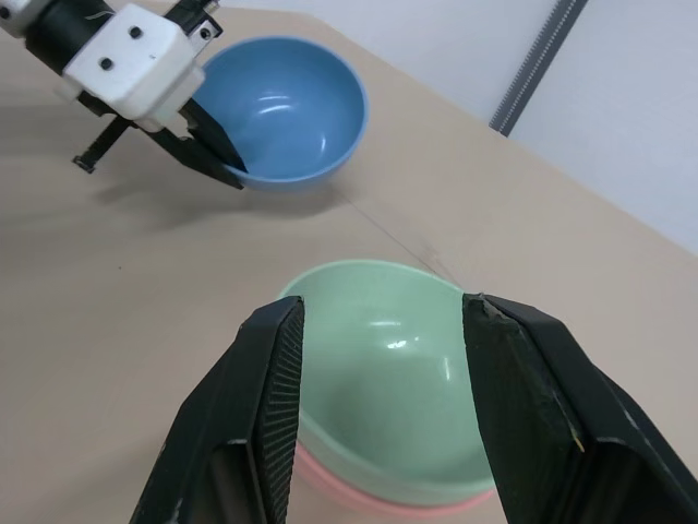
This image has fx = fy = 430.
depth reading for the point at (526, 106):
83.2 centimetres
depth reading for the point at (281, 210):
36.5 centimetres
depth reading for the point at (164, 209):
32.2 centimetres
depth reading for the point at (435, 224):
43.0 centimetres
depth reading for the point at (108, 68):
20.6 centimetres
